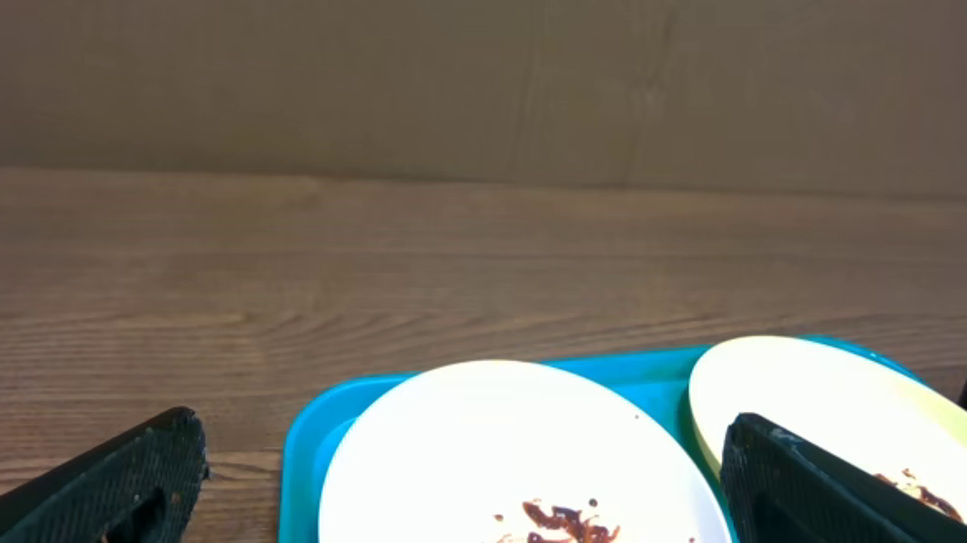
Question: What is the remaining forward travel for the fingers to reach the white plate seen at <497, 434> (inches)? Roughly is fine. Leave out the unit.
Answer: 6

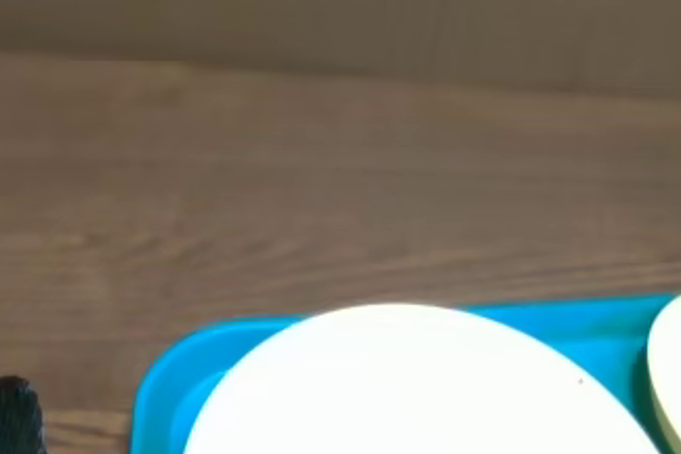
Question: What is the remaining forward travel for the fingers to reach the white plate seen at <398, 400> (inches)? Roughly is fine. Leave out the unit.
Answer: 6

